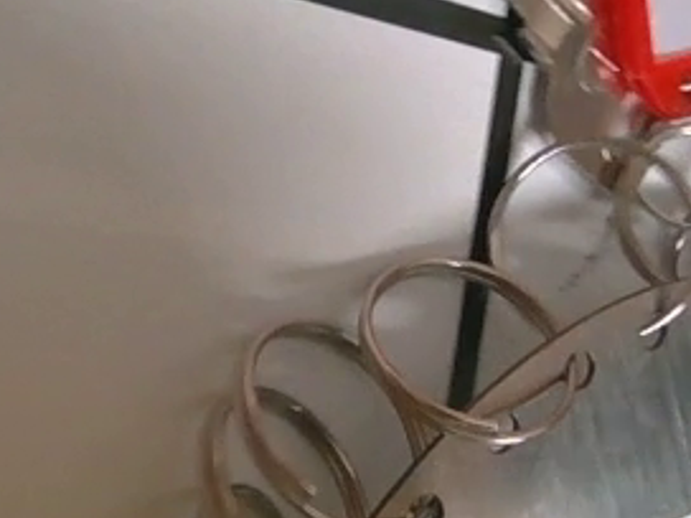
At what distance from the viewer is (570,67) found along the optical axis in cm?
11.5

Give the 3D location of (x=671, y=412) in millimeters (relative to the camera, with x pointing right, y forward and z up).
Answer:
(38, 119, -18)

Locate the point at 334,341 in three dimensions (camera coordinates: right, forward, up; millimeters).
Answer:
(-1, 102, -8)

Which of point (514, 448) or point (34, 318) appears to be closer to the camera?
point (34, 318)

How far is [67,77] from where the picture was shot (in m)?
0.084

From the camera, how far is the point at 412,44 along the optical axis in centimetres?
10.3

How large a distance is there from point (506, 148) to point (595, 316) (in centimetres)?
2.2

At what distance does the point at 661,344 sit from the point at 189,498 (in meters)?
0.058

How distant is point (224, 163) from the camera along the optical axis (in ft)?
0.304

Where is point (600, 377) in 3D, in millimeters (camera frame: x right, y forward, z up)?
(29, 114, -13)

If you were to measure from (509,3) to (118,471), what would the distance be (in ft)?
0.209

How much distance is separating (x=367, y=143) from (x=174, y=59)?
0.073 ft

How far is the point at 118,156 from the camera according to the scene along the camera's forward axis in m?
0.087

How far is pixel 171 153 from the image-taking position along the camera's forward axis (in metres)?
0.090

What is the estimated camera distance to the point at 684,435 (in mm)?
120

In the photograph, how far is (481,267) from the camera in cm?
11.0

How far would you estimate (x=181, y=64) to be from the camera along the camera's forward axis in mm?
89

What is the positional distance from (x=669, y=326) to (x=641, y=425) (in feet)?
0.040

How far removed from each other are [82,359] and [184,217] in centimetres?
1.6

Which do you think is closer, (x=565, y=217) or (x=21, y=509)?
(x=21, y=509)
